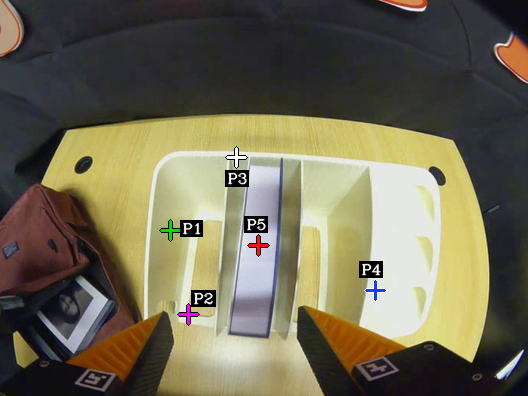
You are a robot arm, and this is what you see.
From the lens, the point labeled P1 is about 31.4 centimetres away.
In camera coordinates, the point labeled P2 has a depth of 34.3 centimetres.
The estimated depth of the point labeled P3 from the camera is 26.8 centimetres.
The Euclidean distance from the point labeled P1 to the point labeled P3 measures 14.5 centimetres.
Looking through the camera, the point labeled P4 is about 23.5 centimetres away.
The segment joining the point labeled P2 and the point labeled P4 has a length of 28.3 centimetres.
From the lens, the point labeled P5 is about 17.5 centimetres away.
